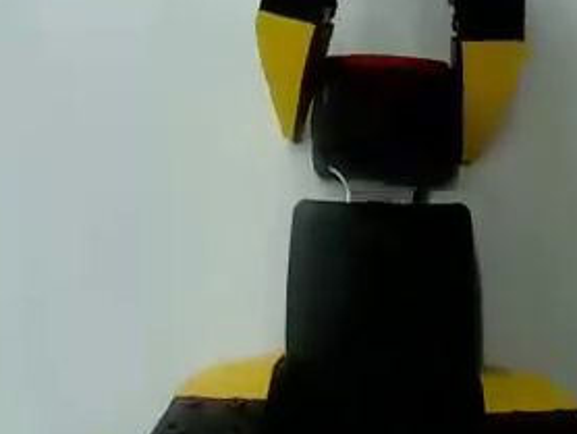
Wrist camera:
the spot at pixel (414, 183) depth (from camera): 14.4 cm.
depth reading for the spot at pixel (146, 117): 18.4 cm.
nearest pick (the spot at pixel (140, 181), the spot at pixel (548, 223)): The spot at pixel (548, 223).
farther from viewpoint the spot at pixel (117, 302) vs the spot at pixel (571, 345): The spot at pixel (117, 302).
